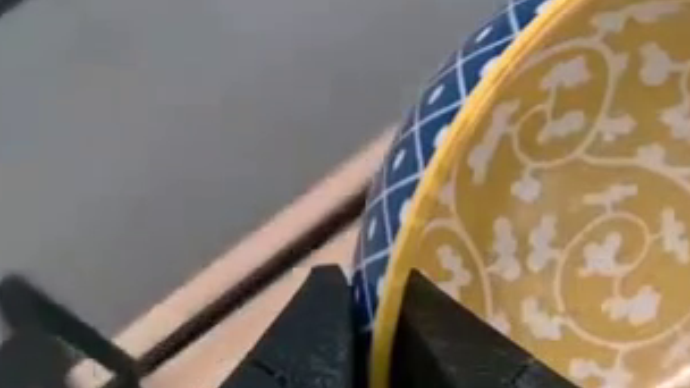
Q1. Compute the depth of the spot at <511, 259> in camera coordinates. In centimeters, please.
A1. 12.6

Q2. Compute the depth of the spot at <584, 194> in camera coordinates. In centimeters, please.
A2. 12.9

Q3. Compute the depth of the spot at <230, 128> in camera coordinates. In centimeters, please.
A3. 140.5

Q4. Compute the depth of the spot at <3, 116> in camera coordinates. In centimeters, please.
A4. 147.1

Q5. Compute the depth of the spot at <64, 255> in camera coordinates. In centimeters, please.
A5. 131.6

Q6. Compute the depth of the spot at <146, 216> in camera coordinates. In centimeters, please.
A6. 133.7

